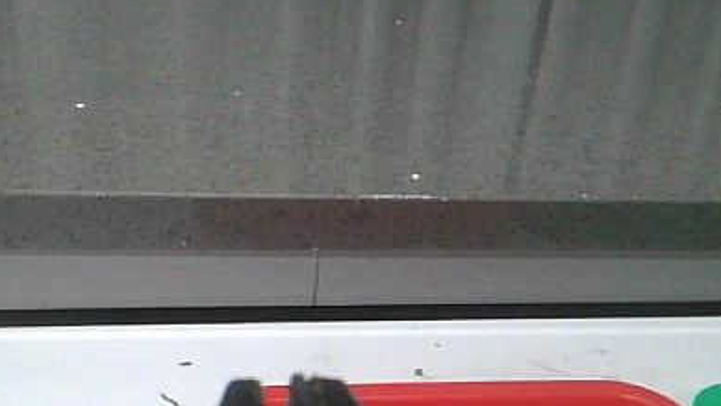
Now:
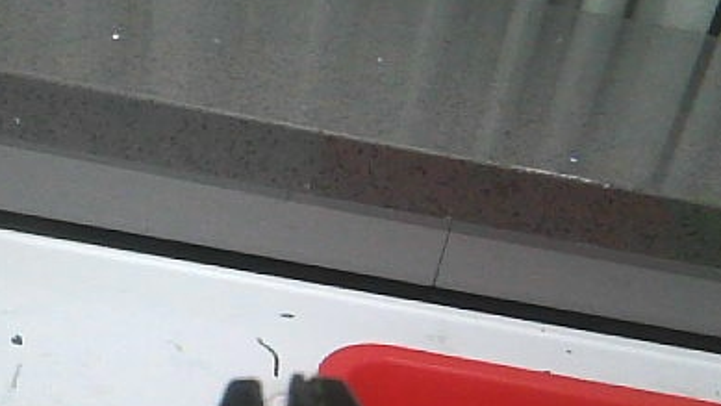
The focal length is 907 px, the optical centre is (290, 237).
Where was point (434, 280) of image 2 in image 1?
[314, 300]
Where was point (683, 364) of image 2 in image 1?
[536, 335]
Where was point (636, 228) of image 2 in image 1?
[477, 229]
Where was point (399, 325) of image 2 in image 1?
[287, 351]
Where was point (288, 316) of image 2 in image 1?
[185, 364]
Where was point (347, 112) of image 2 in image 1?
[209, 165]
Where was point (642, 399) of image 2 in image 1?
[493, 391]
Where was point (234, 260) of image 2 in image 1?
[128, 316]
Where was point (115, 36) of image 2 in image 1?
out of view
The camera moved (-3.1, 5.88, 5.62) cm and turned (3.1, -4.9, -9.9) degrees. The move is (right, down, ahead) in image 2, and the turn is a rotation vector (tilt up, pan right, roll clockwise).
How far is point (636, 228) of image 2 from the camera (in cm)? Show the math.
Match in image 1: (477, 229)
Lens distortion: small
Without the rotation = (477, 229) rotated by (-3.1, 4.9, 9.9) degrees = (554, 318)
Shift in y = 318 − 228 = 90 px
Pixels from centre = 318 − 237 = 81 px
Depth = (focal length × move down − pixels from centre × move ahead) ÷ shift = (907 × 5.88 − 81 × 5.62) ÷ 90 = (5333.16 − 455.22) ÷ 90 = 4877.94 ÷ 90 = 54.2 cm
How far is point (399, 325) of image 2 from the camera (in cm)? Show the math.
Match in image 1: (287, 351)
Lens distortion: small
Without the rotation = (287, 351) rotated by (-3.1, 4.9, 9.9) degrees = (341, 406)
Shift in y = 406 − 325 = 81 px
Pixels from centre = 406 − 237 = 169 px
Depth = (focal length × move down − pixels from centre × move ahead) ÷ shift = (907 × 5.88 − 169 × 5.62) ÷ 81 = (5333.16 − 949.78) ÷ 81 = 4383.38 ÷ 81 = 54.1 cm
